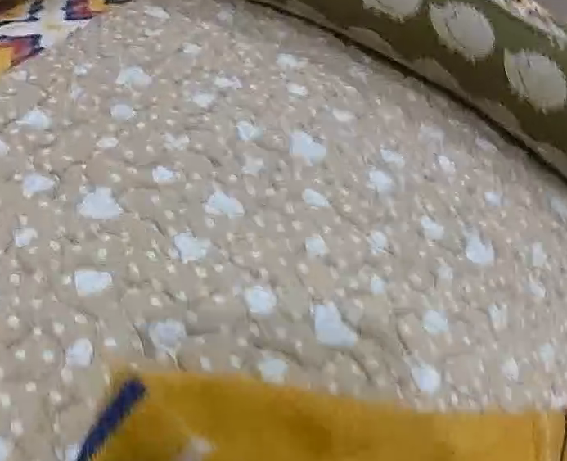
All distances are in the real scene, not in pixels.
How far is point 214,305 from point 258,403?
0.087ft

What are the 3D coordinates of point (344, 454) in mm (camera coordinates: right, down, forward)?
(14, 47, 100)

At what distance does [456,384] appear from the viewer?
0.126 m

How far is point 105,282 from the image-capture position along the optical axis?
11.1 centimetres

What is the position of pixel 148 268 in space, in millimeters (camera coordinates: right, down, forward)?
(-32, 9, 118)

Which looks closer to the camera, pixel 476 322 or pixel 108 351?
pixel 108 351

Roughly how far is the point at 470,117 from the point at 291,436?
20.9cm

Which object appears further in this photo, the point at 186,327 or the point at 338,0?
the point at 338,0

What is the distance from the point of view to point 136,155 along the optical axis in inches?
5.74

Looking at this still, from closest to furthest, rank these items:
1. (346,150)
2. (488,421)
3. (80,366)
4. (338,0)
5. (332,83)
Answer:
(80,366) < (488,421) < (346,150) < (332,83) < (338,0)

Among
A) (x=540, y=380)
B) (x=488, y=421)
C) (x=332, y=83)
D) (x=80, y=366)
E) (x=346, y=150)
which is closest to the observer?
(x=80, y=366)

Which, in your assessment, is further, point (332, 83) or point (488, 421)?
point (332, 83)

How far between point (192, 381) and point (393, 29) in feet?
0.778

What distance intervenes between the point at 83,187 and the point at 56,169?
1.1 centimetres

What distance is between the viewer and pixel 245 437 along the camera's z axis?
3.86 inches

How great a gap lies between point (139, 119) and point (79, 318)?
0.263 ft

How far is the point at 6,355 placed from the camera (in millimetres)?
90

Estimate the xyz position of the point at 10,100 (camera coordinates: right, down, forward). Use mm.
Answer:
(-88, -48, 148)

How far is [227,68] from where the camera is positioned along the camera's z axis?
7.87 inches

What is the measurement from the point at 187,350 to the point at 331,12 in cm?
23.8

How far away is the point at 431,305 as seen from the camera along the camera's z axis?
14.4 cm

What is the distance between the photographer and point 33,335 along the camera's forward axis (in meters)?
0.096

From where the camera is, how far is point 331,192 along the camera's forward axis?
0.535ft
